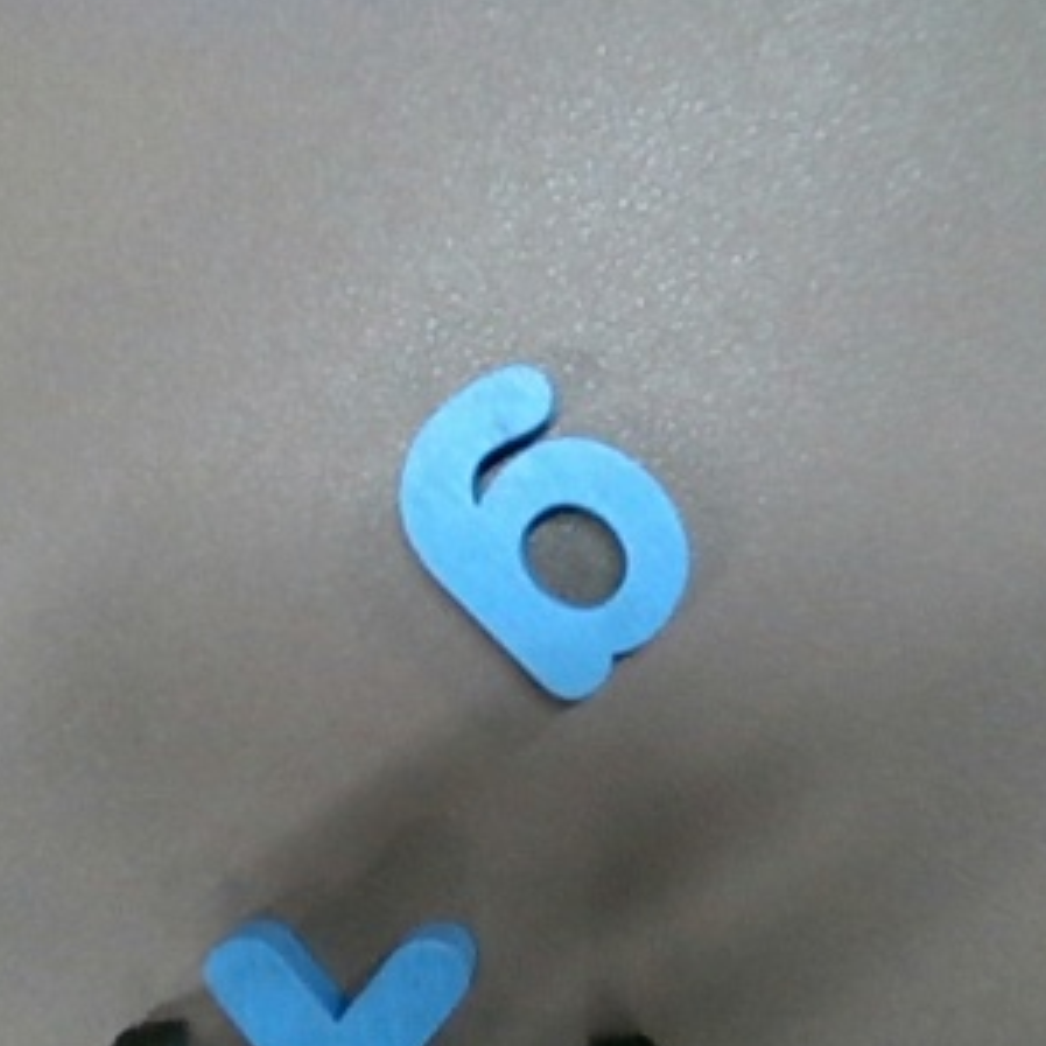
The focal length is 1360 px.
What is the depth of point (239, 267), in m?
0.15
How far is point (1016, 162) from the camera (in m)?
0.14
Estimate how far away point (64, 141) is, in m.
0.15
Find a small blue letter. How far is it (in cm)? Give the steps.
Location: (467, 533)
Endpoints: (432, 417), (650, 634)
Size in pixels = sqrt((650 - 432)**2 + (634 - 417)**2) = 308 px
Physical size ~ 3.2 cm
Distance from the camera = focal length * physical size / size in pixels = 1360 * 3.2 / 308 = 14.1 cm
